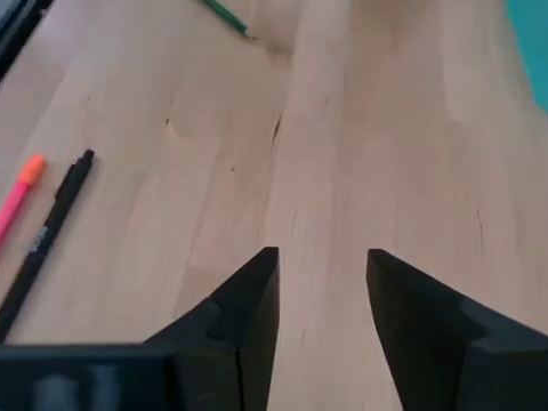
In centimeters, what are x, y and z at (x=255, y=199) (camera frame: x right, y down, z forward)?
(-1.4, -0.5, 27.6)

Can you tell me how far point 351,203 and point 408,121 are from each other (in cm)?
9.9

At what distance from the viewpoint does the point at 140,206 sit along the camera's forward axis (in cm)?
26.9

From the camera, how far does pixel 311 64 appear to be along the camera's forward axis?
338 millimetres

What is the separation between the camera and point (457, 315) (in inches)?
2.61

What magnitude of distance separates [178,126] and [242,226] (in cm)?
10.2

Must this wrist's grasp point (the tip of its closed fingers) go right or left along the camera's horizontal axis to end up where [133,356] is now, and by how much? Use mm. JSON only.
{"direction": "left", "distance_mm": 28}

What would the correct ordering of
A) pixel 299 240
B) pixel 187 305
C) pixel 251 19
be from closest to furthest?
pixel 187 305, pixel 299 240, pixel 251 19

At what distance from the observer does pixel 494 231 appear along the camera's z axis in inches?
10.72

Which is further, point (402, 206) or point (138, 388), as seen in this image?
point (402, 206)

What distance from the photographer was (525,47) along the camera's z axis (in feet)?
1.143

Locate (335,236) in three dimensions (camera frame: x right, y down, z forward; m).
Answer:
(0.044, 0.022, 0.265)

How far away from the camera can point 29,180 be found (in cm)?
26.7

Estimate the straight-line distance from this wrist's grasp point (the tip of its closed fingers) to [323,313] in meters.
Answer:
0.144

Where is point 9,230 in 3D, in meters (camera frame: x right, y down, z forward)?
(-0.180, 0.017, 0.258)

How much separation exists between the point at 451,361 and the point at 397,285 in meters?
0.022

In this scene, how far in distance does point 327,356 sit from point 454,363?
182mm

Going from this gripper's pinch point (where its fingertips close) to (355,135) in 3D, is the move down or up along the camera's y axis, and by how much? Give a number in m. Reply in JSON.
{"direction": "up", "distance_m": 0.076}

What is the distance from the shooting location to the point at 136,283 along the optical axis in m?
0.246

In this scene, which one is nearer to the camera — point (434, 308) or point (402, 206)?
point (434, 308)

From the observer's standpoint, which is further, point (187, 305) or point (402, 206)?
point (402, 206)

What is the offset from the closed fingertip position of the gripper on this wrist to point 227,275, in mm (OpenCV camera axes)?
(-45, 29, 141)

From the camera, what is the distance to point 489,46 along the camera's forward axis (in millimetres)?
361

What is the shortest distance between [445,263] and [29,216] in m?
0.295

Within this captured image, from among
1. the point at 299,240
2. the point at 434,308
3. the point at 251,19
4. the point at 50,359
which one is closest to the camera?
the point at 50,359

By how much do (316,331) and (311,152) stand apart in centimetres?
13.7

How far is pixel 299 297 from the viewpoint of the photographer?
24.5cm
